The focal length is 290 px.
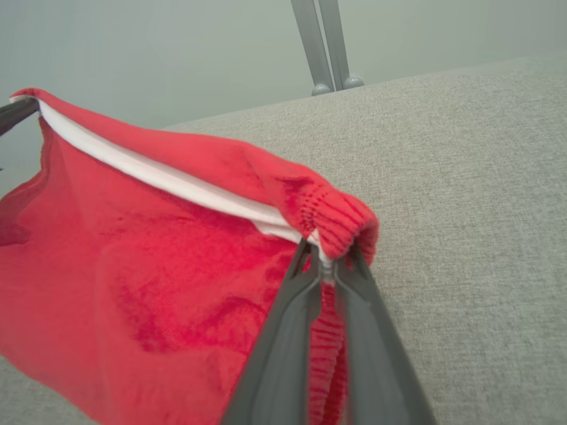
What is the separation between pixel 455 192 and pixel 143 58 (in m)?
0.652

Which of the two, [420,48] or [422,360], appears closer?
[422,360]

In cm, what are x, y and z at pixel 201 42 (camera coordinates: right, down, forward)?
(-15.4, -32.1, 56.0)

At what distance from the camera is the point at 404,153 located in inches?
7.57

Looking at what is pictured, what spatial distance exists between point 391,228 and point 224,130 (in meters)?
0.213

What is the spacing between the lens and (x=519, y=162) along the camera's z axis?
0.159m

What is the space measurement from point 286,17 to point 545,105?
17.81 inches

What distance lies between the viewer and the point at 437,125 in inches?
7.98

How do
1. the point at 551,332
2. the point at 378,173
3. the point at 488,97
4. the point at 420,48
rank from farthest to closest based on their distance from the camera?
the point at 420,48 → the point at 488,97 → the point at 378,173 → the point at 551,332

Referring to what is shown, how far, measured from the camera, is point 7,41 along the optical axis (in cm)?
61.3

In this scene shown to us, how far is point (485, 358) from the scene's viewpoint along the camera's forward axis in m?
0.107

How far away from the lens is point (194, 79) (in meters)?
0.619

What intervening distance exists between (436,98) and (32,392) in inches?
13.27

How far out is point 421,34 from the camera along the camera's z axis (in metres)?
0.484

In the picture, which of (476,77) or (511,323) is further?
(476,77)

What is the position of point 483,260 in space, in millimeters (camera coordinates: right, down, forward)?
(96, 23, 130)

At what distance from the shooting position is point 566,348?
0.324ft
